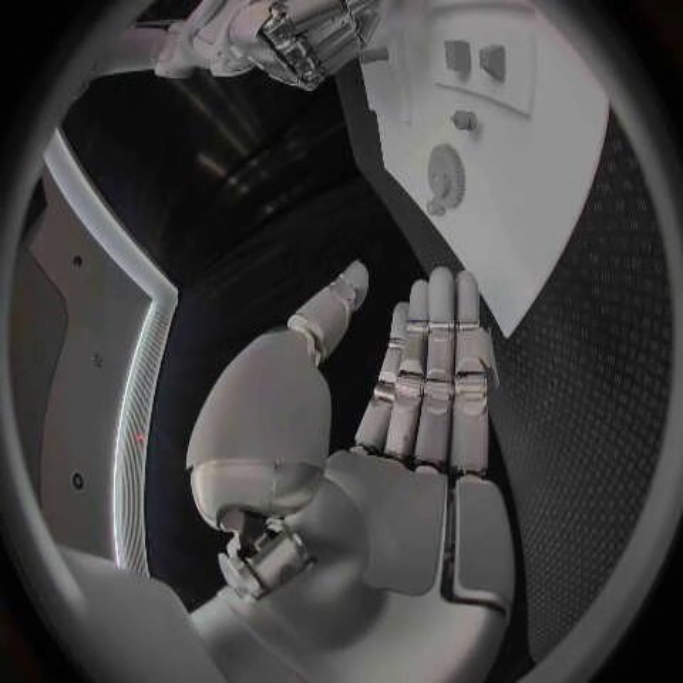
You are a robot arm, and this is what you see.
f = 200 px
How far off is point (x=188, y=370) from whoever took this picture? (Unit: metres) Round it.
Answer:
about 1.06 m
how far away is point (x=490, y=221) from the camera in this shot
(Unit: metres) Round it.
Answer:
about 0.14 m
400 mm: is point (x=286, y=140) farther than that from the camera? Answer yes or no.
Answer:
yes
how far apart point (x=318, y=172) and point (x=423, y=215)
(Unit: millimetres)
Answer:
about 1171 mm
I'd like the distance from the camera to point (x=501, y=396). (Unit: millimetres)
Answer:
about 209 mm
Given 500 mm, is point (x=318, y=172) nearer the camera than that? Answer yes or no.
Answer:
no
